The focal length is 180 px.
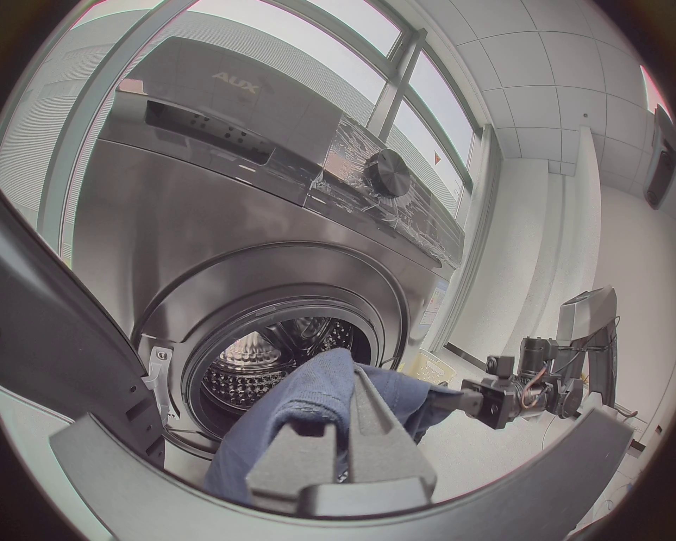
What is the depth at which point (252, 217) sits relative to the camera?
147mm

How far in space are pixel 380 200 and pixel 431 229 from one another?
0.408 ft

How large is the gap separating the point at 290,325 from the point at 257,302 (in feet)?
1.310

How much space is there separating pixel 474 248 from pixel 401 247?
80.09 inches

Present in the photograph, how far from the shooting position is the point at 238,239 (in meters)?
0.147

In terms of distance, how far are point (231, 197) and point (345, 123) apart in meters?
0.139

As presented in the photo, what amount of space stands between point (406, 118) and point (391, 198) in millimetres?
1410

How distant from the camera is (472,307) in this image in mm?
1954

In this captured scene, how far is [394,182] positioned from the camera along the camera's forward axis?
192mm

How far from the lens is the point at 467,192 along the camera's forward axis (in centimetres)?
170.7

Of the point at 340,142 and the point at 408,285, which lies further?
the point at 408,285

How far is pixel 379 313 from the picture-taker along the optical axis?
0.936ft

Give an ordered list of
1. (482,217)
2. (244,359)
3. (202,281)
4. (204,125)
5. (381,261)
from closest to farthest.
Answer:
(204,125)
(202,281)
(381,261)
(244,359)
(482,217)

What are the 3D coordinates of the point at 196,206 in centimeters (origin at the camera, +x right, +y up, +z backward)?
(-11.4, 5.0, -12.1)

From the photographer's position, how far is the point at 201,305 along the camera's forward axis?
0.149 m

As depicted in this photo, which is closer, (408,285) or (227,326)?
(227,326)

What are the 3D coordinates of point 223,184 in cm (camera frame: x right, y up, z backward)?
(-9.3, 6.9, -12.6)

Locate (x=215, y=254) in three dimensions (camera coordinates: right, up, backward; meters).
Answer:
(-0.107, 0.012, -0.141)

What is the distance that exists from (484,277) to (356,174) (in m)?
2.512

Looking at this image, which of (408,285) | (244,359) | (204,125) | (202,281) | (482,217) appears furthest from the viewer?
(482,217)

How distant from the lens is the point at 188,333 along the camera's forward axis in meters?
0.148

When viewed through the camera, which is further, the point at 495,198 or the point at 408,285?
the point at 495,198

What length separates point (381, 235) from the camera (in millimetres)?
223
